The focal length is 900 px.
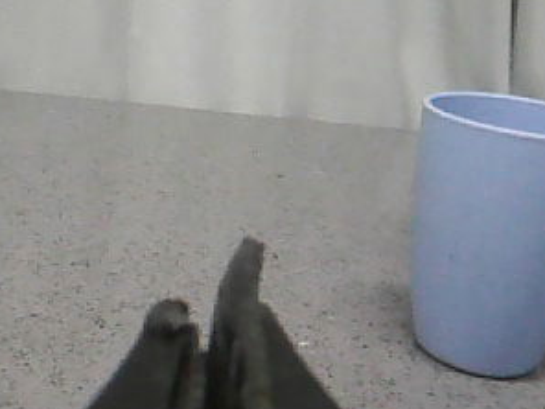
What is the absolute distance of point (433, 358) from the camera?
395 mm

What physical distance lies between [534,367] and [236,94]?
0.459 metres

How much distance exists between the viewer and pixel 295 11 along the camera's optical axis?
774 millimetres

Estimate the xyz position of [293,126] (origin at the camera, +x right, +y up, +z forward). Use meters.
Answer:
(0.018, 0.068, 0.781)

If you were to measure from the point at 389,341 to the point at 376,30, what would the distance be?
17.23 inches

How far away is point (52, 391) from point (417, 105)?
1.815ft

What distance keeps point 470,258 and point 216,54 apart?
1.517 feet

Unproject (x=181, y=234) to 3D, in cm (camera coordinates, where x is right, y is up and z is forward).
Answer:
(-5.0, -1.7, 49.7)

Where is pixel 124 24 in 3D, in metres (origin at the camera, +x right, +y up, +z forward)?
(-0.127, 0.154, 0.764)

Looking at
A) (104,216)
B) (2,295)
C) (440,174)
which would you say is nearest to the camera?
(440,174)

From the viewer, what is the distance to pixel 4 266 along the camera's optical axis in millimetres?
426

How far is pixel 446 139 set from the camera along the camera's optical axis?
0.359 meters

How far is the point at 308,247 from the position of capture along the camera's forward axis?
1.644 ft

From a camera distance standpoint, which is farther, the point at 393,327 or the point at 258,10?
the point at 258,10

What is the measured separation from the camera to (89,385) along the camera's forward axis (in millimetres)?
334

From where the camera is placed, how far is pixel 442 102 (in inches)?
15.60

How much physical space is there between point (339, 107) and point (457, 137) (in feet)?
1.508

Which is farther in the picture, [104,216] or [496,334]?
[104,216]

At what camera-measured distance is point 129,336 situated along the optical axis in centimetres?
37.5

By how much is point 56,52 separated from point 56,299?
41.4cm

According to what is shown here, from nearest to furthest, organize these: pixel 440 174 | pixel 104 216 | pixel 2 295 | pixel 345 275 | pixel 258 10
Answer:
pixel 440 174 → pixel 2 295 → pixel 345 275 → pixel 104 216 → pixel 258 10

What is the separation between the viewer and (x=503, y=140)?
0.341 metres

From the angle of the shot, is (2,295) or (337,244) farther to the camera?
(337,244)
